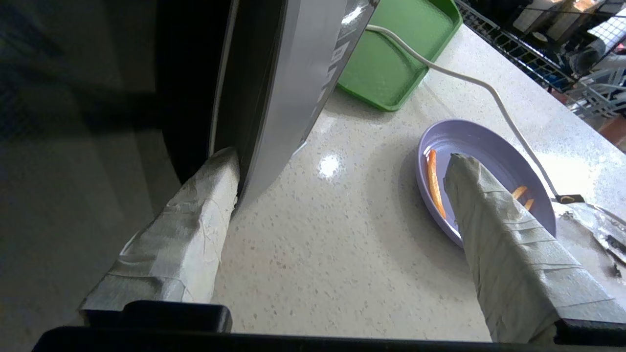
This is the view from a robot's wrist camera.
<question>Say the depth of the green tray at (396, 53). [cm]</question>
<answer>43.1</answer>
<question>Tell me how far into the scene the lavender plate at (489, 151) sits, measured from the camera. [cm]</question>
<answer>42.3</answer>
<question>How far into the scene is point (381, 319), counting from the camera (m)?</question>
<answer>0.249</answer>
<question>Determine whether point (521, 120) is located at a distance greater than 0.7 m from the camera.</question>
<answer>No.</answer>
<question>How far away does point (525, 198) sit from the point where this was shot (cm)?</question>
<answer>41.1</answer>
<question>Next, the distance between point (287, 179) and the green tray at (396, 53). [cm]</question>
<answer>27.0</answer>
